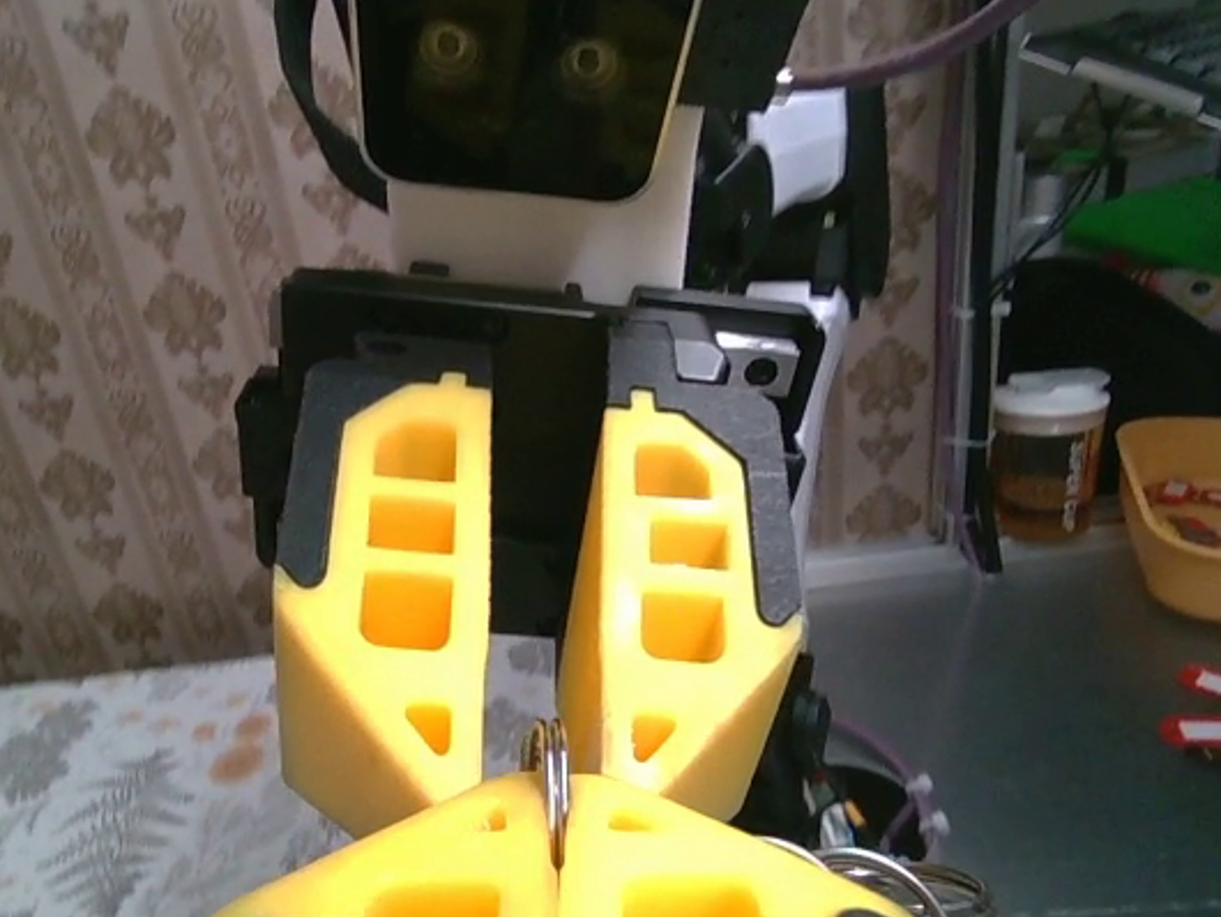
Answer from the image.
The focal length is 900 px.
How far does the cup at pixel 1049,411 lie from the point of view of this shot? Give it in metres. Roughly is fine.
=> 0.71 m
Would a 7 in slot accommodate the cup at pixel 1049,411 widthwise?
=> yes
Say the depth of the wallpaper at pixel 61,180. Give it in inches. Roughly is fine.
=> 27 in
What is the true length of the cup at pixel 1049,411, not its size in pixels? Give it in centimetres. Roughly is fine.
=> 14 cm
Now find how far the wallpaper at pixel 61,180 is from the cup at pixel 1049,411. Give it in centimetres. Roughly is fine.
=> 79 cm
